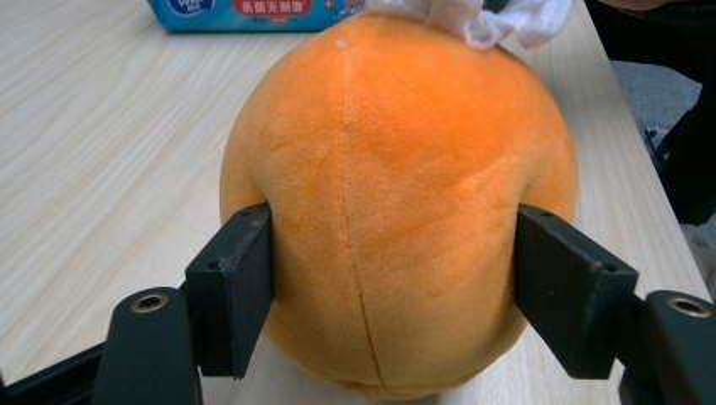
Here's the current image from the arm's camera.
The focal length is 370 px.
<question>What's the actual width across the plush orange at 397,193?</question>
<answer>Maybe 7.7 centimeters.</answer>
